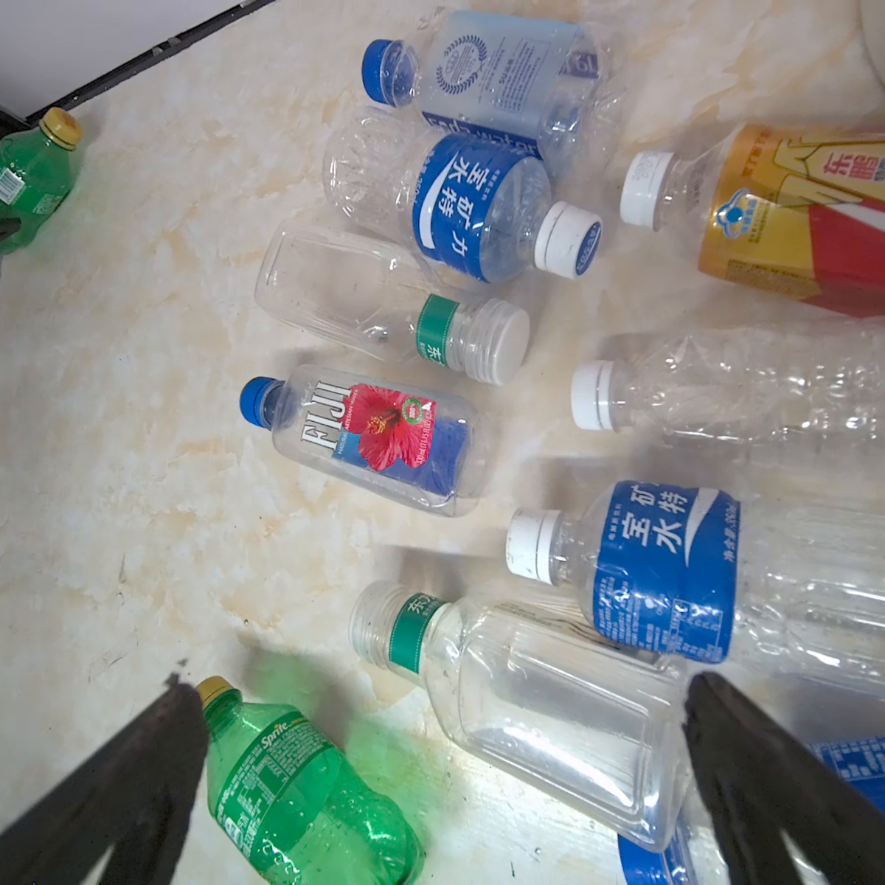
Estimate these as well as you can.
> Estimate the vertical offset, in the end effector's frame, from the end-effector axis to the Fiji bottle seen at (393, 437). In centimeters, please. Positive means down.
3.6
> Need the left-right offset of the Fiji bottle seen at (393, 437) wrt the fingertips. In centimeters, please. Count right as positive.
-2.4
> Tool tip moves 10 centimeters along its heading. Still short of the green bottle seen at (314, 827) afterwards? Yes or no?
No
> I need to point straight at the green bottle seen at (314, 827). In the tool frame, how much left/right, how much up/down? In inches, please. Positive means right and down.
(-2.4, 7.5)
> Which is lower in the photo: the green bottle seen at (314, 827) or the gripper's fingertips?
The green bottle seen at (314, 827)
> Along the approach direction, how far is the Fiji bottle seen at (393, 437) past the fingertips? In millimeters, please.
165
